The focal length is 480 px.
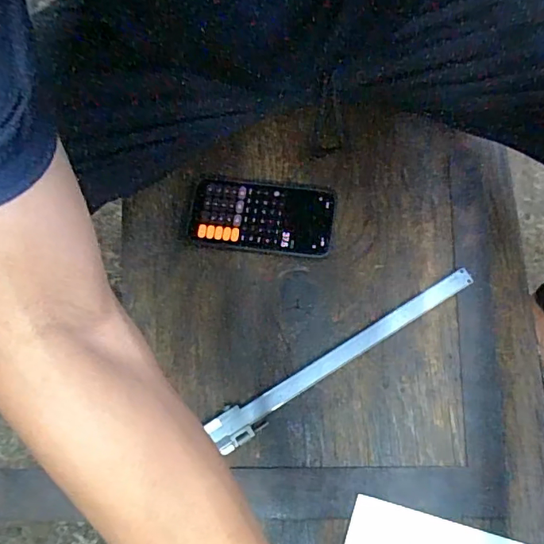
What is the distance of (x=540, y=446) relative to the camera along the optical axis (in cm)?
47.7

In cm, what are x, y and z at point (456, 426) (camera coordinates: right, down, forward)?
(20.1, 16.7, 49.3)

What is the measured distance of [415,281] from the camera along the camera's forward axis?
54.2cm

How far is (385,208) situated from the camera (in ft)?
1.87

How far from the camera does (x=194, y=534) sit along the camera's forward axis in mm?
234

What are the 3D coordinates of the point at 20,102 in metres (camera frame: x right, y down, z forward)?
(-0.094, -0.063, 0.204)

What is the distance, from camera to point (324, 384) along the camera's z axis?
20.40 inches

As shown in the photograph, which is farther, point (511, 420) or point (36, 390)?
point (511, 420)

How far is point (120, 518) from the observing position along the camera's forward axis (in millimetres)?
227

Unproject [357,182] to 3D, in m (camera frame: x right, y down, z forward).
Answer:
(0.103, -0.104, 0.576)

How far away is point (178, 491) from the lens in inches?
9.13

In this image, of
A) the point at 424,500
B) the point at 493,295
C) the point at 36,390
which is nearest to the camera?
the point at 36,390

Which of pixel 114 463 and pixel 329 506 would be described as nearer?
pixel 114 463

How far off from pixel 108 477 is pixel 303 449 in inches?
12.54

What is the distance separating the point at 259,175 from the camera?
0.59 meters

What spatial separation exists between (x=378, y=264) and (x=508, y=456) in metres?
0.25

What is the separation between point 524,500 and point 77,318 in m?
0.47

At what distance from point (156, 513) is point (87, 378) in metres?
0.07

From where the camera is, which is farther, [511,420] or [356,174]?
[356,174]

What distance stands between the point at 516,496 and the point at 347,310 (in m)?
0.27

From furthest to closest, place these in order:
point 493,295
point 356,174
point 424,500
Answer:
point 356,174 > point 493,295 > point 424,500

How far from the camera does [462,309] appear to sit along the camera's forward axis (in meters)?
0.53

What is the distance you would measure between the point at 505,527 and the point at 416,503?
0.10 meters
